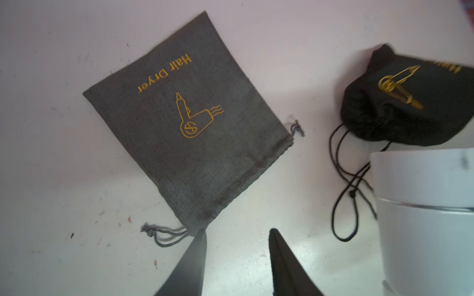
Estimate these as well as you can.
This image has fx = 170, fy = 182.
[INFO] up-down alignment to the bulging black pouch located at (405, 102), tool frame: up 2.9 centimetres
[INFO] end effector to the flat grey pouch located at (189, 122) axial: 17.3 centimetres
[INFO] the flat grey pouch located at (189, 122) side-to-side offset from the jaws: left 7.2 centimetres
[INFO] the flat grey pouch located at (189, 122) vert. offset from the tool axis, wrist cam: up 0.4 centimetres
